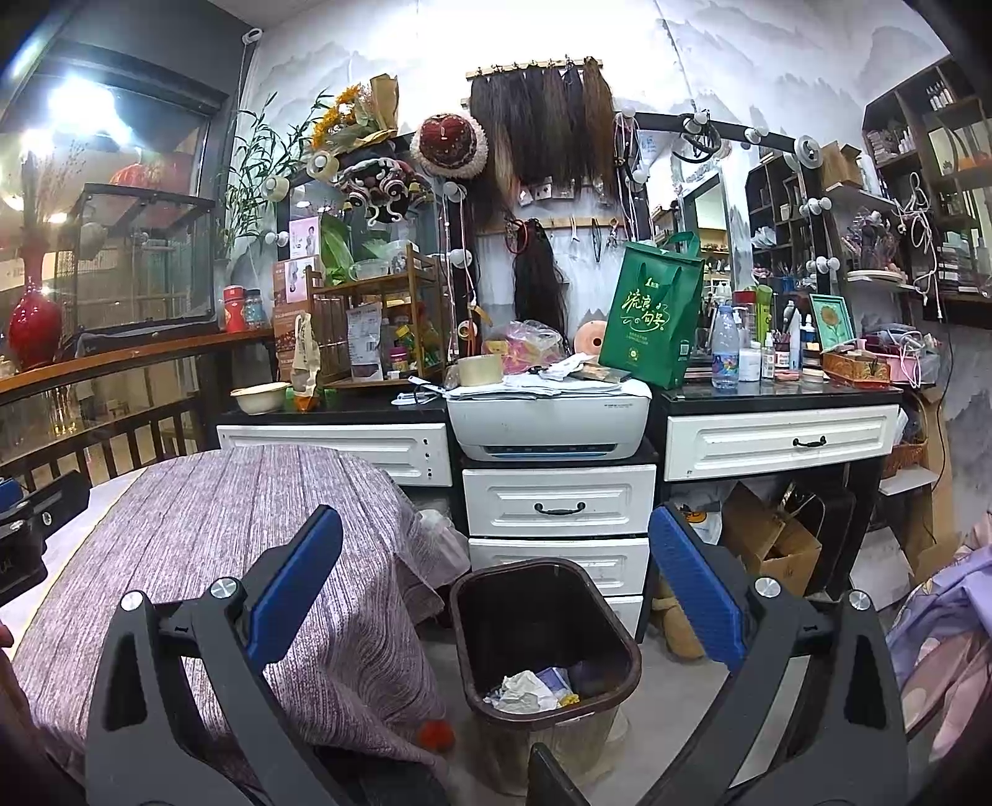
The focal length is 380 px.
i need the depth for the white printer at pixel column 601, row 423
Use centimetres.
About 72.5 centimetres
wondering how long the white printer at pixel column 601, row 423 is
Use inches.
About 15.5 inches
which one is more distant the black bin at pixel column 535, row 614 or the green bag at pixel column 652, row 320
The green bag
